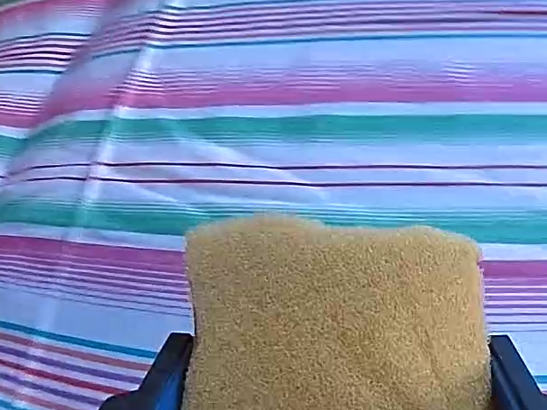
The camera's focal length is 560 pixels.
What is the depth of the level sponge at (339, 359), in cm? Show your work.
Actual size ~ 5.7 cm
Opposite edges: (192, 355), (489, 365)
Size in the image = sqrt((489 - 192)**2 + (365 - 355)**2) = 297 px
Depth = focal length * actual size / size in the image = 560 * 5.7 / 297 = 10.7 cm
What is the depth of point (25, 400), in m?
0.167
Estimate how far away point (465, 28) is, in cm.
23.4
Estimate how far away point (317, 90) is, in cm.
22.7
